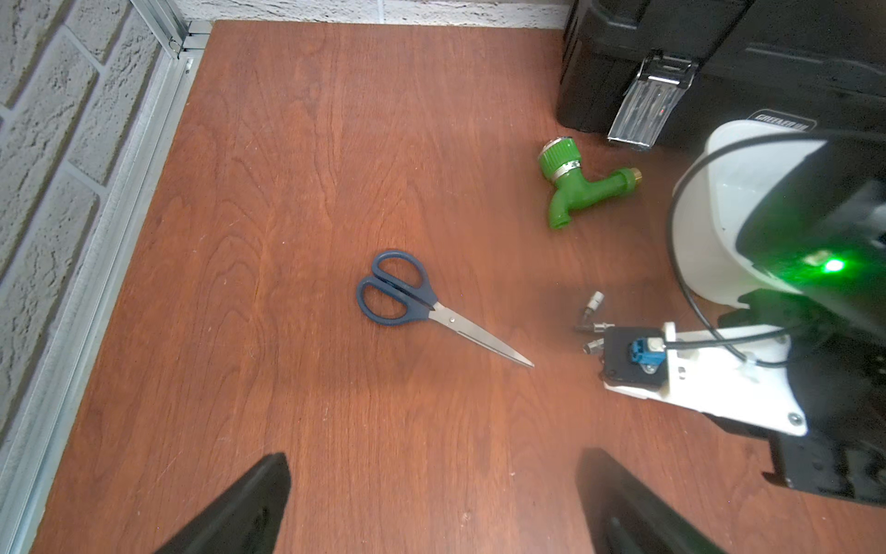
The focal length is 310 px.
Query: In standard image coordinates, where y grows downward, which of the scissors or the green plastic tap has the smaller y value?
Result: the green plastic tap
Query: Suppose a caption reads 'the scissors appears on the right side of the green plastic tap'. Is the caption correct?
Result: no
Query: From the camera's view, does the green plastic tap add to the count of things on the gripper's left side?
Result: no
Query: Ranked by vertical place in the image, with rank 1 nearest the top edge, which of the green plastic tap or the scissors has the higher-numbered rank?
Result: the scissors
